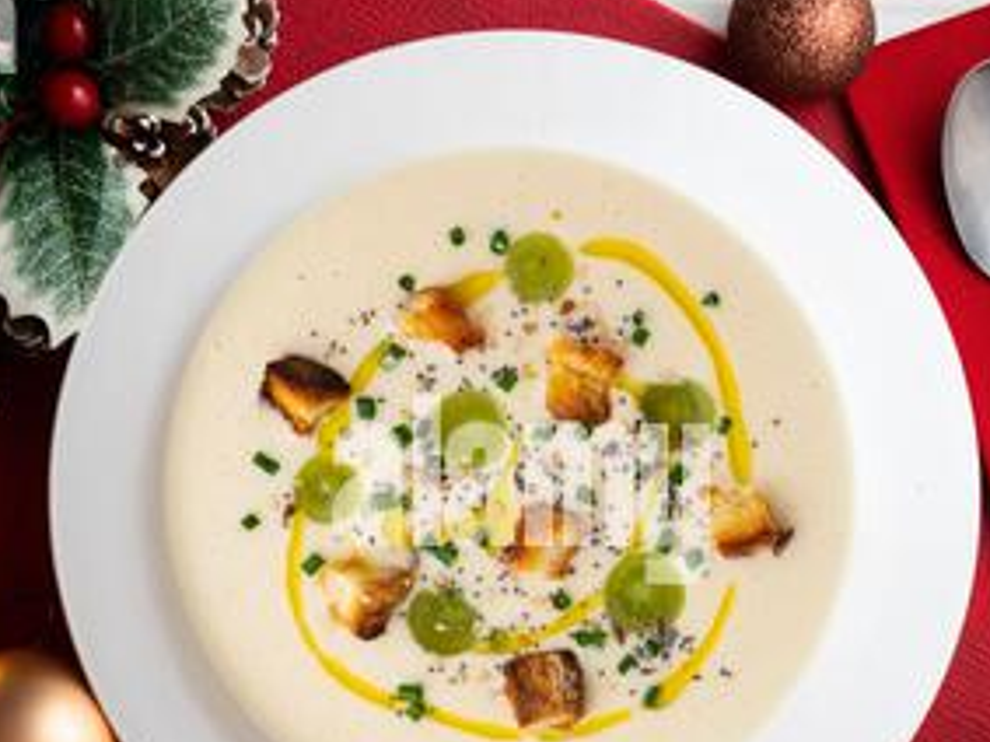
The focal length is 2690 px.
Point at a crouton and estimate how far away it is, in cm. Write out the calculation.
Location: (365, 593)
Endpoints: (320, 586), (404, 596)
Size in pixels = √((404 - 320)² + (596 - 586)²) = 85 px
Physical size ≈ 2.2 cm
Distance = focal length × physical size / size in pixels = 2690 × 2.2 / 85 = 69.6 cm
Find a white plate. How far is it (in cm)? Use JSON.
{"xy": [844, 663], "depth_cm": 71.5}
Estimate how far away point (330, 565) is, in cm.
71.3
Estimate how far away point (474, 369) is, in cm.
71.5
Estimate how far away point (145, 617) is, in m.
0.714
